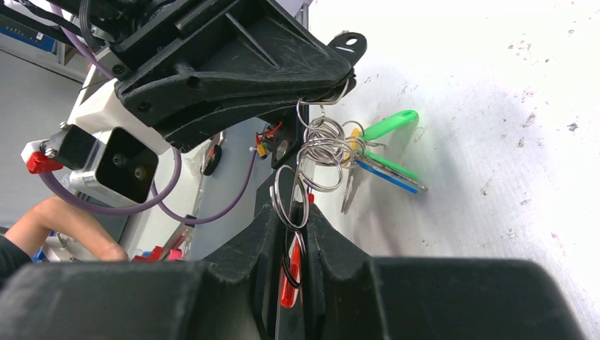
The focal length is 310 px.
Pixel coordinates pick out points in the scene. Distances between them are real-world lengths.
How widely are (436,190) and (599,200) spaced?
0.264ft

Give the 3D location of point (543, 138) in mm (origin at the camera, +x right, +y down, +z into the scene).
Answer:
(125, -16, 154)

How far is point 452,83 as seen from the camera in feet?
0.720

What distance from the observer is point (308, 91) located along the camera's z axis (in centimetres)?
15.3

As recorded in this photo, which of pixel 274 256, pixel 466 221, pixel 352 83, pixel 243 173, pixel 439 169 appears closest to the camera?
pixel 274 256

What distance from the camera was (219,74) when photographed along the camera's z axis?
159 millimetres

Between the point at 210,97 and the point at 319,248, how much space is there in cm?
11.8

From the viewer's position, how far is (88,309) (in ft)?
0.098

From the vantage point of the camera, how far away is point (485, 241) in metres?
0.161

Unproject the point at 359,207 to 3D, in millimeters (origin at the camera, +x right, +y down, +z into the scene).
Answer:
(52, 32, 260)

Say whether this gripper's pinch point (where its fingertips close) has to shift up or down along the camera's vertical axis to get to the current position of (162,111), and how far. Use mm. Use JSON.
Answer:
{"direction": "up", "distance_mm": 51}

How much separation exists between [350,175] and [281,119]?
0.208 m

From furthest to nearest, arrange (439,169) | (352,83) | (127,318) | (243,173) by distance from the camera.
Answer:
(243,173) → (439,169) → (352,83) → (127,318)

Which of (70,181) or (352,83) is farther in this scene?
(70,181)

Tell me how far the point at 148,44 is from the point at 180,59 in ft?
0.070

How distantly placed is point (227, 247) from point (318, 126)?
11.8 centimetres

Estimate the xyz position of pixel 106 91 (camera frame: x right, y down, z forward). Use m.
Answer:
(-0.114, -0.047, 0.182)

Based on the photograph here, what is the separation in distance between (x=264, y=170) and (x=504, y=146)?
0.361 metres

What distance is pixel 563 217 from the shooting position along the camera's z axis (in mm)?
135

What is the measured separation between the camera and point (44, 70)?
2.426 m

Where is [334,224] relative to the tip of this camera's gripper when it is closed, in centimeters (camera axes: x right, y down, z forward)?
(3.7, 3.2, 13.3)

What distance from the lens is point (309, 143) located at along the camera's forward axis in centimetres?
17.4

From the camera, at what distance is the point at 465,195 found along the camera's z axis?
180 millimetres

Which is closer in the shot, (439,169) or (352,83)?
(352,83)

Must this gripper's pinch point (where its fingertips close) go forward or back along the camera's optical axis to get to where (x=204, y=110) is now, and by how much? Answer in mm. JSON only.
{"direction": "forward", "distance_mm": 35}

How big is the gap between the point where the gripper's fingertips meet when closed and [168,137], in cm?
9.5

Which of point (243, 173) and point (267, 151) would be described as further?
point (243, 173)
